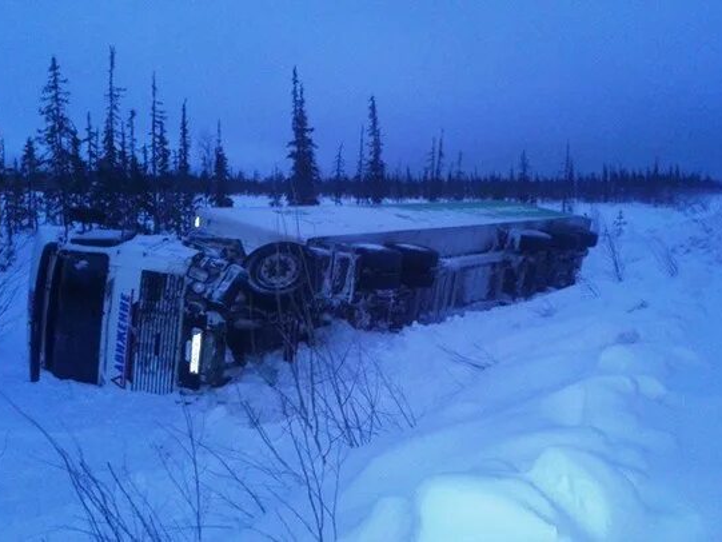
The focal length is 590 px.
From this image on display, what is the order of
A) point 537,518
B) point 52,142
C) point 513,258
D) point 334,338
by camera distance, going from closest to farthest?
1. point 537,518
2. point 334,338
3. point 513,258
4. point 52,142

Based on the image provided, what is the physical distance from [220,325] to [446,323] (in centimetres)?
263

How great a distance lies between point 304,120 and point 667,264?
24090 millimetres

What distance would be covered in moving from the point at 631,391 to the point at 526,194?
43082 mm

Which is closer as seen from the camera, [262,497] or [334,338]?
[262,497]

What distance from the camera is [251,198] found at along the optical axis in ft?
175

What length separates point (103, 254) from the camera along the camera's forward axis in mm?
6115

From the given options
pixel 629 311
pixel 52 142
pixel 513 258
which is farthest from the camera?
pixel 52 142

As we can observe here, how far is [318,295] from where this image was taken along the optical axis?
660 centimetres

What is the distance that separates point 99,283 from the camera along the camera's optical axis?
20.0 feet

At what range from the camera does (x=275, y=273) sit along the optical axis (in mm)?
6297

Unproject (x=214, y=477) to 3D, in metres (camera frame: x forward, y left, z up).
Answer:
(4.03, 0.99, -1.39)

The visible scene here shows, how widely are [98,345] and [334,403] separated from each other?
2793 mm

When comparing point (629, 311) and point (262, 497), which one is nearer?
point (262, 497)

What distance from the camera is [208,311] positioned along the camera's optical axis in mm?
5804

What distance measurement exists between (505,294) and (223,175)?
955 inches

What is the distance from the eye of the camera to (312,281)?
6.53 metres

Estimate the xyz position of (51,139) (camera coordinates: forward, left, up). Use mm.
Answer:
(29158, 15107, 6416)

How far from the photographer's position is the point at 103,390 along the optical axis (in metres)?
5.97

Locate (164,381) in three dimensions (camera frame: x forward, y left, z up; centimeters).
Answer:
(587, 193, -108)

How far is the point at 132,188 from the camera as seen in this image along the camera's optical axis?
71.6ft

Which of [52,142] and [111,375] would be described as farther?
[52,142]

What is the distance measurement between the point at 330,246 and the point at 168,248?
1.73m
